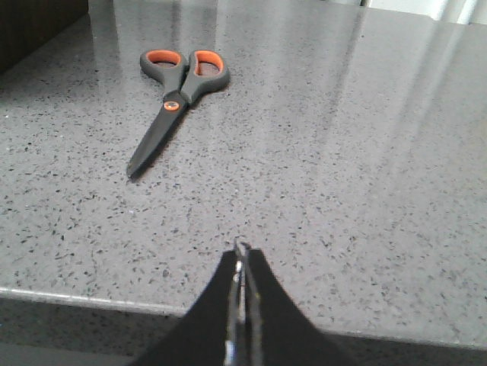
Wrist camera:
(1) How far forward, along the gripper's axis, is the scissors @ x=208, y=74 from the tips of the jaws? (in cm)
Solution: 20.4 cm
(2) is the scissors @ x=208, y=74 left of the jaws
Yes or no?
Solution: yes
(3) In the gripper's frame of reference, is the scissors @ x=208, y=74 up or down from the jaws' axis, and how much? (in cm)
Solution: up 4.2 cm
